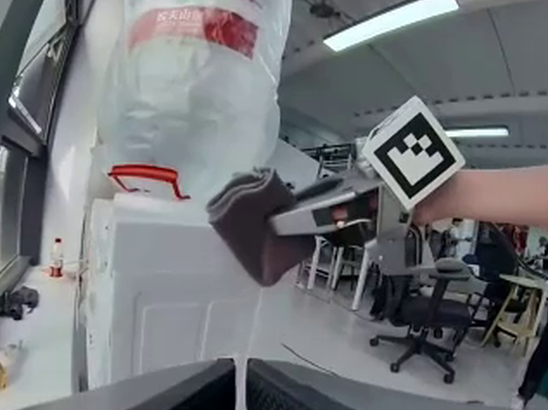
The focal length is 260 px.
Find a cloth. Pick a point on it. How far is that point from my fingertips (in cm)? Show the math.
Where the fingertips would meet: pixel (257, 349), depth ≈ 11.0 cm
Cloth: pixel (249, 225), depth ≈ 26.9 cm
Ahead = object depth - fingertip depth = 26.9 - 11.0 = 15.9 cm
Right of the fingertips ≈ 0.3 cm
Down from the fingertips ≈ -5.7 cm
Distance = √(ahead² + right² + down²) = √(15.9² + 0.3² + (-5.7)²) = 16.9 cm
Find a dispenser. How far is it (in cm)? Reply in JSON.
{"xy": [156, 286], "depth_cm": 26.9}
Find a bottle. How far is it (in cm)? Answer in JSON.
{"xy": [199, 44], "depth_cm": 28.5}
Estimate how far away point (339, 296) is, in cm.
324.9
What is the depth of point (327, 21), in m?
2.132
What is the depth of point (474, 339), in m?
2.012
